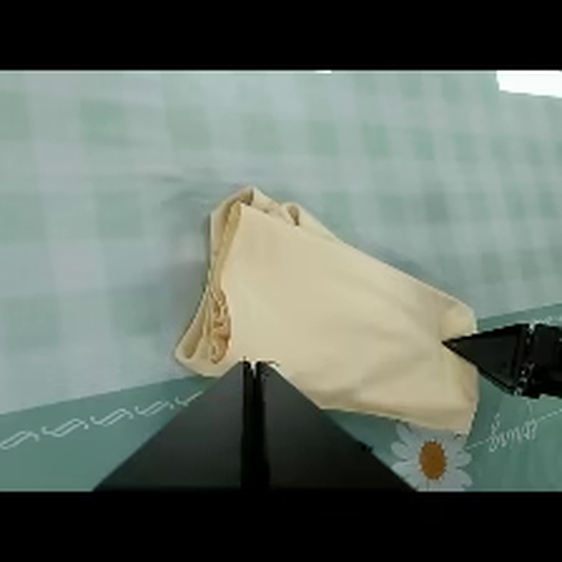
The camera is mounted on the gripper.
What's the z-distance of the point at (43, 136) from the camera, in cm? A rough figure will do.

approximately 46 cm

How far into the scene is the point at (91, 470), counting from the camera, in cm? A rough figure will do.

approximately 43 cm

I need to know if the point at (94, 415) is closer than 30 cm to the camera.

no

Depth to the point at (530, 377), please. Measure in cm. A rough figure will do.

approximately 50 cm

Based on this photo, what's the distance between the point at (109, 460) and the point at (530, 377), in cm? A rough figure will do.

approximately 34 cm

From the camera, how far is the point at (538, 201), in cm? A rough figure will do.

approximately 81 cm

